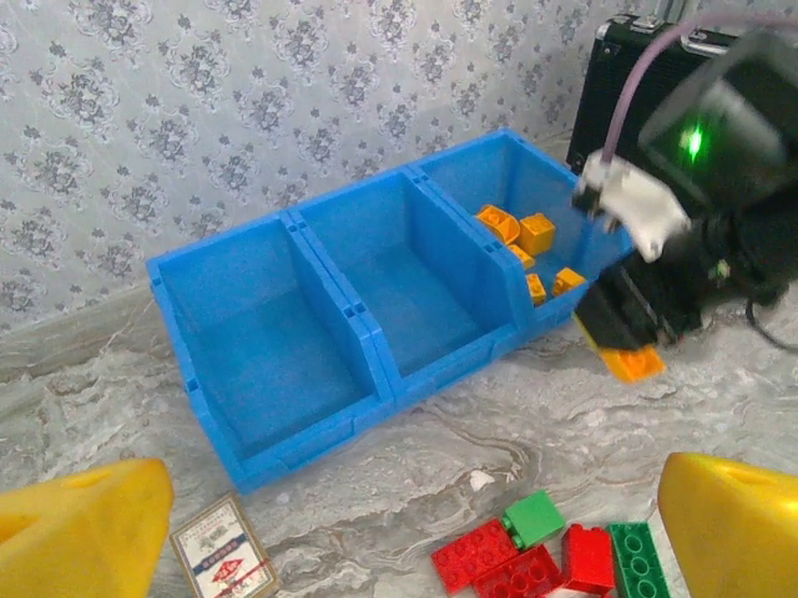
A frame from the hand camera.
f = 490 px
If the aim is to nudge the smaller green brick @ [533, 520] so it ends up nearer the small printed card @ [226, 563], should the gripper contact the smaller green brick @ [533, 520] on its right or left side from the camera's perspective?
Right.

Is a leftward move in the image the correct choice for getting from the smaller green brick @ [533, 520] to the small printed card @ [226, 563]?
Yes.

